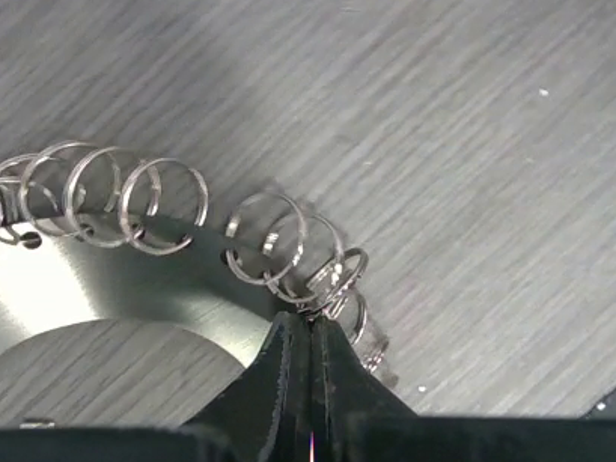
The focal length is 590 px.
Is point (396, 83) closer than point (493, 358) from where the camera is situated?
Yes

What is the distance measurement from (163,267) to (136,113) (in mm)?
37

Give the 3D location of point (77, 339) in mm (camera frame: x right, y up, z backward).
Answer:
(-57, -27, -148)

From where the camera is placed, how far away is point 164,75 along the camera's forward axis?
13.4cm

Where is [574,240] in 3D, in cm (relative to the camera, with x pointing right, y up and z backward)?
(8.1, -0.3, -17.7)

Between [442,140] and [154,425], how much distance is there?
0.358 feet

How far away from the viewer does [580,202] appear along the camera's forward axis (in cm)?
17.3

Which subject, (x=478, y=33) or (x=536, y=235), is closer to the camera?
(x=478, y=33)

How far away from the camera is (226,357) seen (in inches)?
6.28

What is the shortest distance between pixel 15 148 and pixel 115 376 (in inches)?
2.44

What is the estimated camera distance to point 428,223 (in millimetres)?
162

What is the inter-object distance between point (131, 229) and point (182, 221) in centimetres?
1.2

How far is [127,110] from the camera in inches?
5.27

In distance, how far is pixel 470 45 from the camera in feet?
0.489

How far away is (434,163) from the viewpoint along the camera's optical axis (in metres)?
0.157

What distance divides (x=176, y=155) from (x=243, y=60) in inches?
1.05

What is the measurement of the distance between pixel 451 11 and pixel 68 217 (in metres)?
0.103

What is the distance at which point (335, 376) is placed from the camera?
0.099 meters

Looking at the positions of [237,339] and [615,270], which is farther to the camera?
[615,270]

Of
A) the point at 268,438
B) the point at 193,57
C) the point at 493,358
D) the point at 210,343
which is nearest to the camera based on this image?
the point at 268,438

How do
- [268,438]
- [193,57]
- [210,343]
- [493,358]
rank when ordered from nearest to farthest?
1. [268,438]
2. [193,57]
3. [210,343]
4. [493,358]

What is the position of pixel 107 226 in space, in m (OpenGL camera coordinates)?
(-0.047, 0.001, -0.139)

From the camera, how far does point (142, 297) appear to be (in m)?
0.147
